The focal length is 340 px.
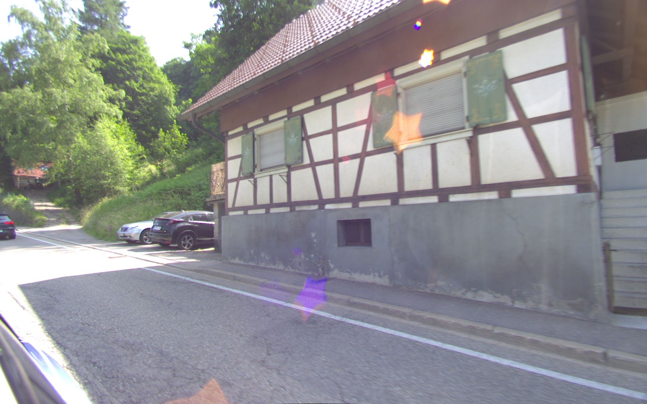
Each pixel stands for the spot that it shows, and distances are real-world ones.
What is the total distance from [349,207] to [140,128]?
5313 centimetres

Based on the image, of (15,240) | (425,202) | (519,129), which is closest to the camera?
(519,129)

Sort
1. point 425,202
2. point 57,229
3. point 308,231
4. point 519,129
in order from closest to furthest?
1. point 519,129
2. point 425,202
3. point 308,231
4. point 57,229

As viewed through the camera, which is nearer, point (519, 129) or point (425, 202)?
point (519, 129)

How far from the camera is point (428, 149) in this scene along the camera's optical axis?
18.1 feet

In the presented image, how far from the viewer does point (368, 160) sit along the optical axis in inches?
244

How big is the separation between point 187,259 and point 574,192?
10542 mm

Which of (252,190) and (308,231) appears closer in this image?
(308,231)

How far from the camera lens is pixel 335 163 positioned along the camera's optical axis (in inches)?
266

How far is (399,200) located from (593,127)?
2.72 meters

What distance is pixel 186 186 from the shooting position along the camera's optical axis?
2030 cm

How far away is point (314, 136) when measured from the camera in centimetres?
712

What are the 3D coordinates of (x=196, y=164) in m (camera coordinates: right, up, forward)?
(-13.13, 3.84, 36.31)

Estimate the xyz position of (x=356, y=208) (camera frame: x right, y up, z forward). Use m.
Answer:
(0.71, -0.14, 6.34)

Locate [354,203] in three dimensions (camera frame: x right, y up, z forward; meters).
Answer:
(0.68, -0.04, 6.37)

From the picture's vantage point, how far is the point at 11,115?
30.2 metres

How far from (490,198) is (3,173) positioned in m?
65.8

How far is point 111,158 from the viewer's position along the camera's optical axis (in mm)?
30569

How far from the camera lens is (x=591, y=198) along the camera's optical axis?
4062 millimetres

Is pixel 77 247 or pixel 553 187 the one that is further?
pixel 77 247

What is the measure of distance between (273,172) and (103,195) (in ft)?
120

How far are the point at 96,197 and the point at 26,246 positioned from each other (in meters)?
19.4

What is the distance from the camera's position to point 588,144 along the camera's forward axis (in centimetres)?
414
